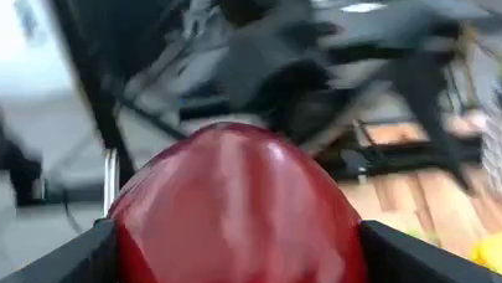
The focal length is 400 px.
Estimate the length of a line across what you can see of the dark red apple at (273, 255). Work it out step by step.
Physical span ≈ 6.0 cm
Edge pixels: (120, 275), (359, 244)
Span in pixels = √((359 - 120)² + (275 - 244)²) = 241 px
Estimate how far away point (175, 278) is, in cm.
8.9
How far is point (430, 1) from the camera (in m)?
0.997
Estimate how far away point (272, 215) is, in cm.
9.4
